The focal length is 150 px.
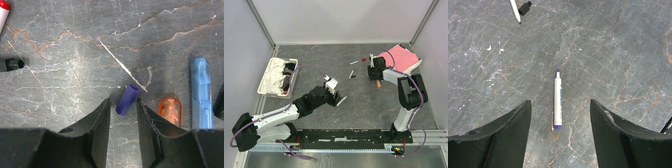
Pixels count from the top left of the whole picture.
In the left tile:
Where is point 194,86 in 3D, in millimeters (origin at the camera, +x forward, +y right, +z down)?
(125, 72, 3)

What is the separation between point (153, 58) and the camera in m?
0.137

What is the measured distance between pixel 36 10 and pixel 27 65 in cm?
5.4

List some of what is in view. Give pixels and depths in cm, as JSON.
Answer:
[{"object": "orange translucent cap", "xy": [170, 109], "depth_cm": 13.5}, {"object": "small blue-purple plastic cap", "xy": [128, 99], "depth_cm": 14.3}]

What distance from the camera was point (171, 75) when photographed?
0.455ft

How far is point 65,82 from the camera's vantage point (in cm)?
15.8

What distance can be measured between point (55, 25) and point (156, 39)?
0.306 ft

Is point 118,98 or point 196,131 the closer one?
point 196,131

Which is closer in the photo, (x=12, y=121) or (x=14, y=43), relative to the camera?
(x=14, y=43)

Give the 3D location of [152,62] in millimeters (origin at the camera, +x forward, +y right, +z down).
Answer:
(138, 38, -20)

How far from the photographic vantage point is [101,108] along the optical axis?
11.6 cm

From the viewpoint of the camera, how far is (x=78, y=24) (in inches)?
5.51

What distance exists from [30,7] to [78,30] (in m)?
0.048

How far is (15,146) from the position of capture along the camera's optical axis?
0.113 ft

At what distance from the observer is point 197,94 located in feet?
0.399

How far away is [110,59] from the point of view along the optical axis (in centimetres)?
14.4

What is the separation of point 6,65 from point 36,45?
0.032 meters
